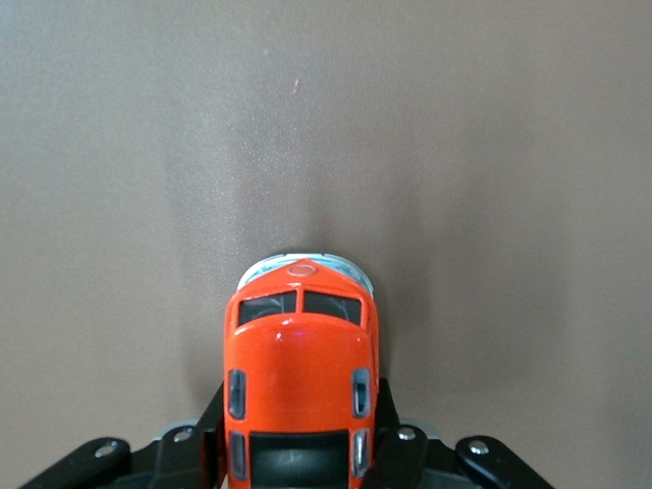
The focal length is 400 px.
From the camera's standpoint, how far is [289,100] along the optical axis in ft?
0.495

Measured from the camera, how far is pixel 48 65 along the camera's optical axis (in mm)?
148

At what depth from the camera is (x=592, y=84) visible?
0.151m

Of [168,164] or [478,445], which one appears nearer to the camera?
[478,445]

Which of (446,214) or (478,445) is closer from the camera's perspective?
(478,445)

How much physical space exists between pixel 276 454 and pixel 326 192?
0.093 m

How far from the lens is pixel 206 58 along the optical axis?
149 mm

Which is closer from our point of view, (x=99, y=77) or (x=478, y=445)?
(x=478, y=445)

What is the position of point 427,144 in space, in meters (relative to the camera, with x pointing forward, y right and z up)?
(0.153, 0.038, 0.041)

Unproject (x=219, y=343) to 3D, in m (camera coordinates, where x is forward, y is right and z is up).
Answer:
(0.161, -0.045, -0.039)

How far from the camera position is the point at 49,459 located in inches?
6.48

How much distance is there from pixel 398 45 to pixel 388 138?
0.035m

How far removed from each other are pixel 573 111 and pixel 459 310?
0.089 meters

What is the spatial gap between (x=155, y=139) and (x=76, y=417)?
4.69 inches

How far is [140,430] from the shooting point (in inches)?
6.45

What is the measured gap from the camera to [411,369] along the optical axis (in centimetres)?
16.2

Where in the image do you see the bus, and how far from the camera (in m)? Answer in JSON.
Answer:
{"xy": [300, 381], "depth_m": 0.101}

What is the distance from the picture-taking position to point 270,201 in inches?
6.09
